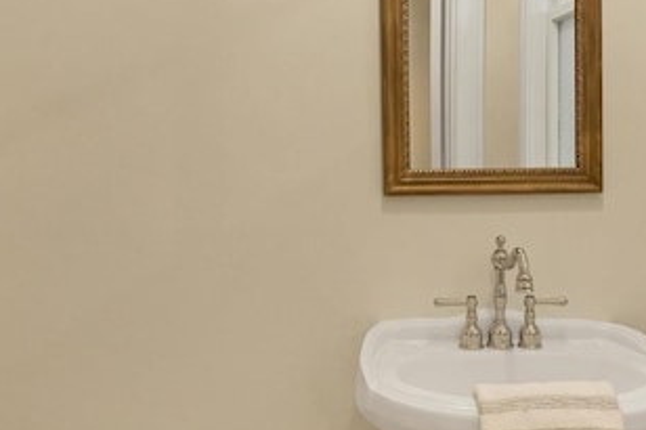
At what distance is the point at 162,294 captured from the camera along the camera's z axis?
68.3 inches

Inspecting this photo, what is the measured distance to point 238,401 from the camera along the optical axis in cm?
176

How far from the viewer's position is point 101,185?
1.71m

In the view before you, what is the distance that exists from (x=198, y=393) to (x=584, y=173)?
0.95 metres

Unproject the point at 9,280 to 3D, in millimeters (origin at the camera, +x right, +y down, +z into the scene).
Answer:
(-660, 132, 1740)

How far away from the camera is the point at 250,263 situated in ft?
5.64

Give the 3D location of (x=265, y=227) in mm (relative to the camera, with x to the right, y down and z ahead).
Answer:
(-121, 23, 1712)

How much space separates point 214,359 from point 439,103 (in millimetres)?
725

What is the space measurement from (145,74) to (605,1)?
997 mm

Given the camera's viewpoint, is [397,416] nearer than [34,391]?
Yes

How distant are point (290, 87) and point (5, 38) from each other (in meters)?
0.61

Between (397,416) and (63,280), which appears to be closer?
(397,416)

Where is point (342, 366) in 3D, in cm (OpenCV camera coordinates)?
(5, 32, 174)

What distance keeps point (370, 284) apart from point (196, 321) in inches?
14.9

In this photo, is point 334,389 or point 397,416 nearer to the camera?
point 397,416

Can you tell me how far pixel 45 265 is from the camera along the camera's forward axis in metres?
1.74

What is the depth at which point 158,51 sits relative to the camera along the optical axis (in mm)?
1674

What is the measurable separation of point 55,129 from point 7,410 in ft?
1.98

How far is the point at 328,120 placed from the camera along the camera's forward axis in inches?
66.2

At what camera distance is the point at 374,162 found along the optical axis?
66.5 inches

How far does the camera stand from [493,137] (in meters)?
1.66
